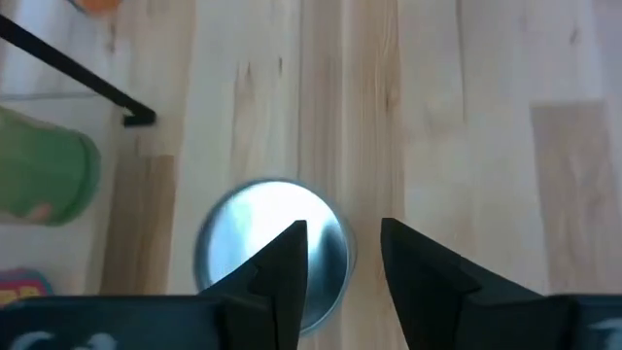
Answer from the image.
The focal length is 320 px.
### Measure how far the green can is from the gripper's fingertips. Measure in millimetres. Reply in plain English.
The Euclidean distance from the gripper fingertips to the green can is 174mm.

